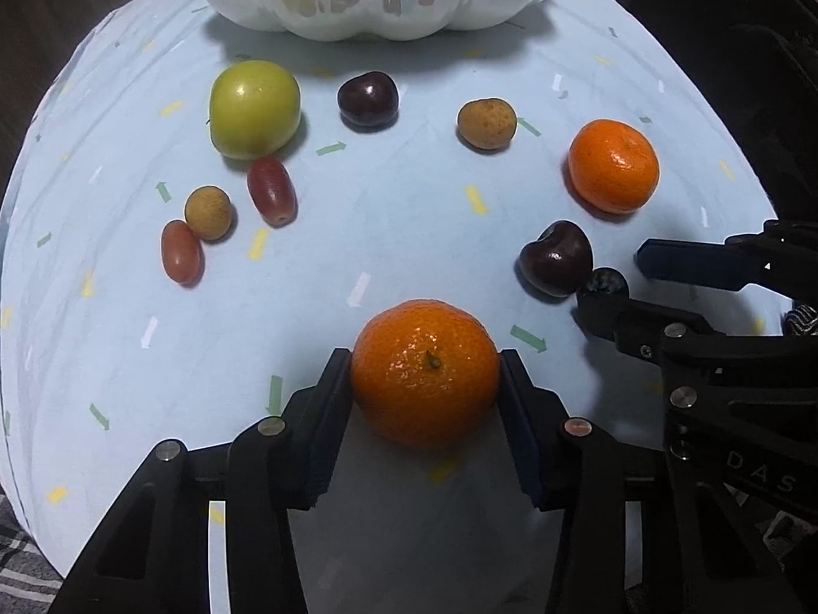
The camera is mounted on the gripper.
The vertical direction in the picture that takes the green apple to the tangerine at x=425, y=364 is down.
The green apple, when compared with the tangerine in the photo, sits on the left.
